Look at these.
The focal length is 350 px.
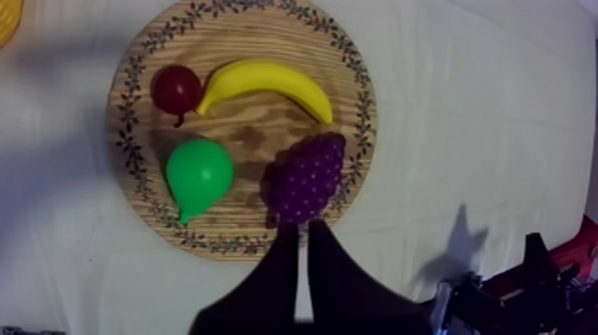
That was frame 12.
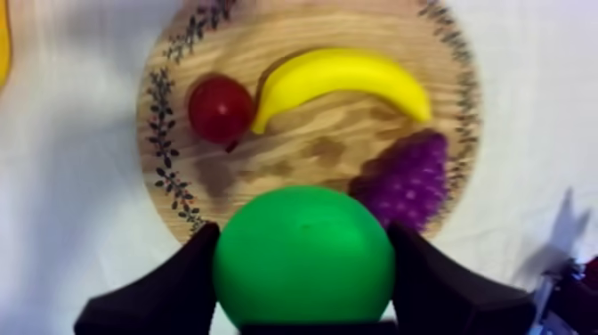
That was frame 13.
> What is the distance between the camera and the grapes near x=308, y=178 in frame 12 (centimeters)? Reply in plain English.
Maybe 40.1 centimeters.
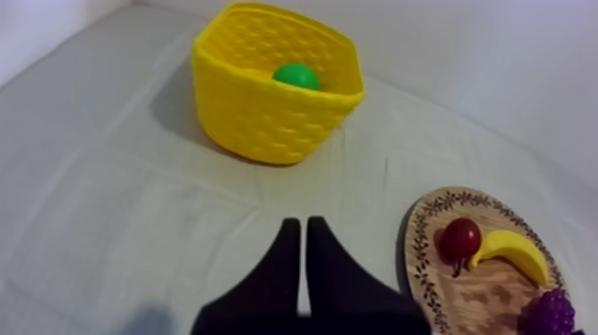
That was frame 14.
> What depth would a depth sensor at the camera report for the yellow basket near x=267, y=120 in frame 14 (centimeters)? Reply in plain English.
About 35.2 centimeters from the camera.
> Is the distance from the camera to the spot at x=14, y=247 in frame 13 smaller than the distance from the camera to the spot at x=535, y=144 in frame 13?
Yes.
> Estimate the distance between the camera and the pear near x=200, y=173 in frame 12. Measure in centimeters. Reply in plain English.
Looks like 34.7 centimeters.
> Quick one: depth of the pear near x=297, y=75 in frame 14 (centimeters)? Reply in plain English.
Roughly 45.5 centimeters from the viewpoint.
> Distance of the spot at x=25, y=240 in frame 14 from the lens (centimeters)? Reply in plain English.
That's 24.3 centimeters.
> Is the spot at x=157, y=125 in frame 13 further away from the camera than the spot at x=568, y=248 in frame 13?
No.
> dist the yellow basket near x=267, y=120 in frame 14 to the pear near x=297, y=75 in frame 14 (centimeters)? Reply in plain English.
Estimated: 13.3 centimeters.
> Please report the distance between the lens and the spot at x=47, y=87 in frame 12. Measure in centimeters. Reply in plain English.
Looks like 31.0 centimeters.
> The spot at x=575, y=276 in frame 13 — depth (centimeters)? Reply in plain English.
I'd estimate 39.0 centimeters.
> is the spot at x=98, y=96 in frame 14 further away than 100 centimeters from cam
No.
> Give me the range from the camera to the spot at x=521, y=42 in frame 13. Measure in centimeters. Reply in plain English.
32.7 centimeters.
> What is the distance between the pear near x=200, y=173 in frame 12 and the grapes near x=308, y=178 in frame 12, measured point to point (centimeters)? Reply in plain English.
Roughly 12.5 centimeters.
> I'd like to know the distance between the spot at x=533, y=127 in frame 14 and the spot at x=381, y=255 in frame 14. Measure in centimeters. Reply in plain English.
Looks like 57.5 centimeters.
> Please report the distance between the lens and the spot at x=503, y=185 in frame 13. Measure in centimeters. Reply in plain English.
Maybe 36.5 centimeters.
